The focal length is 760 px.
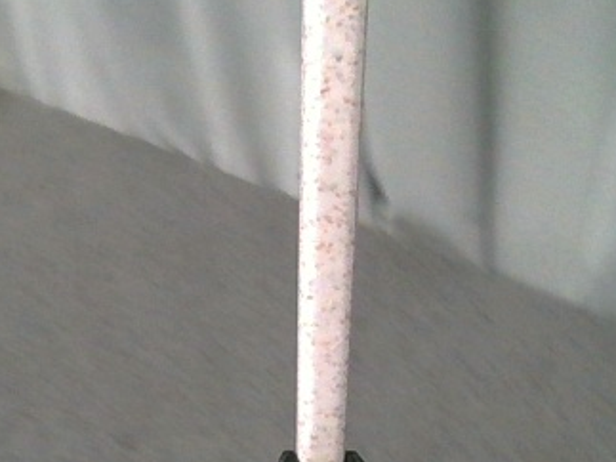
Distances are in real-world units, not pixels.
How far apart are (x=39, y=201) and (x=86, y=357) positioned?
0.674 feet

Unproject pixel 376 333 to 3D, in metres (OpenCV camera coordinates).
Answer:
(0.042, 0.064, 0.478)

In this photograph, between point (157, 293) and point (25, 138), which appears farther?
point (25, 138)

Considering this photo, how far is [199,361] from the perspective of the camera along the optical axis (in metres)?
0.468

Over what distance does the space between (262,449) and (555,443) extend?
0.156 metres

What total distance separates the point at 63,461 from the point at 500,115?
1.076 ft

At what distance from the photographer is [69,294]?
1.737ft

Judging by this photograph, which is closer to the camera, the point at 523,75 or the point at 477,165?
the point at 523,75

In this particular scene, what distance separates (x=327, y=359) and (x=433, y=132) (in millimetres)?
425

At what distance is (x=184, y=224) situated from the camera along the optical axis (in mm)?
586

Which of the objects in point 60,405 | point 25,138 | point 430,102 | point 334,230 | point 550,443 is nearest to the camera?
point 334,230

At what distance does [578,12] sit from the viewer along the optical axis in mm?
417

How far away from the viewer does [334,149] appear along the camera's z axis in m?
0.079

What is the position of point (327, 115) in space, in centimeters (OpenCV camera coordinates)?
(0.2, -1.1, 7.8)

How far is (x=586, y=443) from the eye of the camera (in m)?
0.401

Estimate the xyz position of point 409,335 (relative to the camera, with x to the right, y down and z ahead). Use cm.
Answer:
(6.2, 6.5, 47.5)

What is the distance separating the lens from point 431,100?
1.584ft

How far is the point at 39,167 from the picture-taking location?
0.675 m

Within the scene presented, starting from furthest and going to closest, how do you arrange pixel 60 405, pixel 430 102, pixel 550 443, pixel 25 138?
pixel 25 138 > pixel 430 102 > pixel 60 405 > pixel 550 443

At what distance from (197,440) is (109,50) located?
0.380 meters

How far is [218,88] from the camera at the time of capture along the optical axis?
602 millimetres

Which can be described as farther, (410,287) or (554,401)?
(410,287)

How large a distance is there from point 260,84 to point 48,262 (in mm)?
207
